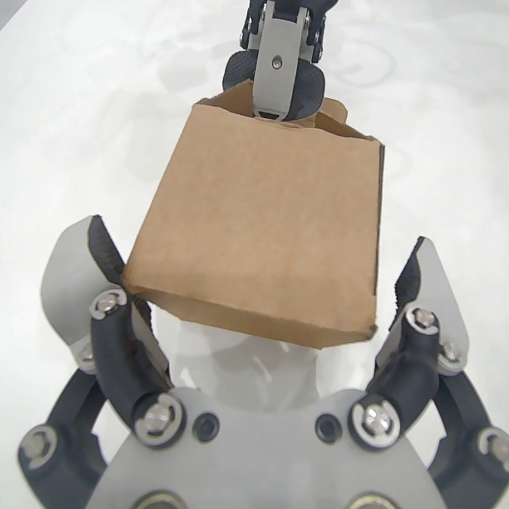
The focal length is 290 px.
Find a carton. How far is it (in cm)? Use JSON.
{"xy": [269, 188], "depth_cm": 10.2}
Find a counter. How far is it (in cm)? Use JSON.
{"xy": [502, 145], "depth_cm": 23.4}
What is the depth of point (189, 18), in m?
0.278
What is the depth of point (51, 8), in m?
0.277
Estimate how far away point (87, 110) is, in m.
0.220
